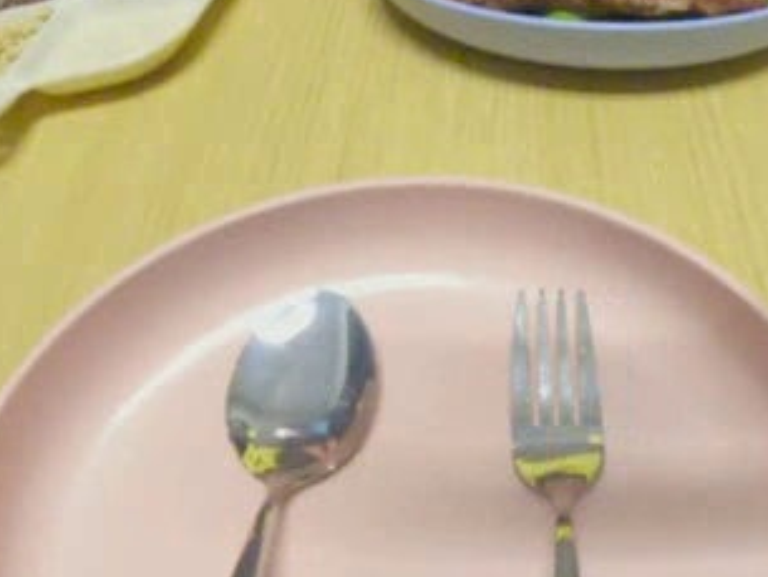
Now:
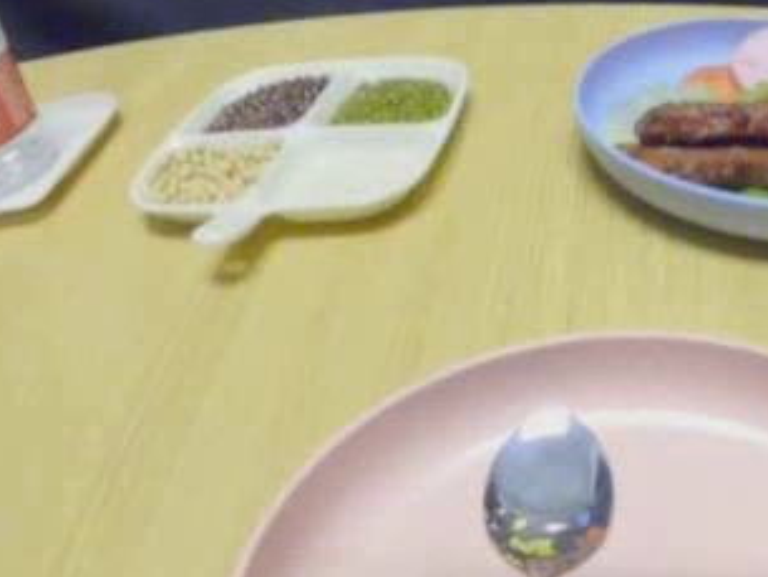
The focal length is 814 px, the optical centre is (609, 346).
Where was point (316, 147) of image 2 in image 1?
[86, 12]
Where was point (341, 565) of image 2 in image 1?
[79, 483]
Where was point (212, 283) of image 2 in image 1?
out of view
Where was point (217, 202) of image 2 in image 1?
out of view
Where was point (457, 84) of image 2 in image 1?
out of view
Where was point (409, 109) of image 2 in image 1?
out of view
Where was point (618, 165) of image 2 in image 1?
out of view
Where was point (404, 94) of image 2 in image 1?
out of view
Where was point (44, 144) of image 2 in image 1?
out of view
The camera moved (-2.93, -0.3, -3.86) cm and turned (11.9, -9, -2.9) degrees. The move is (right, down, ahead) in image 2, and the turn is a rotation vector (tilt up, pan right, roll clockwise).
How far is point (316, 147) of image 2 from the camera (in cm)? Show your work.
Match in image 1: (86, 12)
Lens distortion: too large to triangulate
Depth by eye ~ 37.0 cm
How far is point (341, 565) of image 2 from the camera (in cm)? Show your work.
Match in image 1: (79, 483)
Lens distortion: too large to triangulate
Depth by eye ~ 20.6 cm
